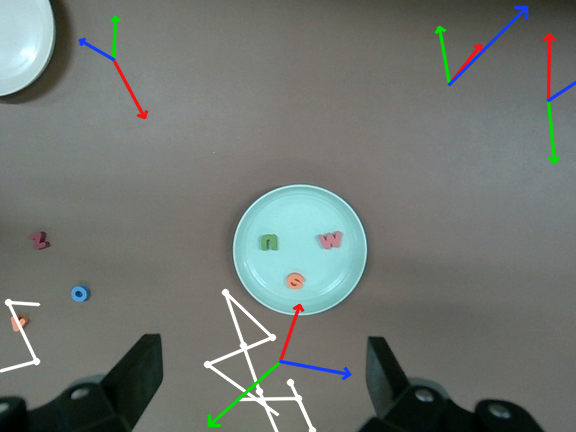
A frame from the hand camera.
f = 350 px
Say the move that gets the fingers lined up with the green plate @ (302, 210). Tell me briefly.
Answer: Approximately 0.033 m to the right and 0.027 m up.
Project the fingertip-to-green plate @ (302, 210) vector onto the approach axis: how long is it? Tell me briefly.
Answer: Around 0.367 m forward.
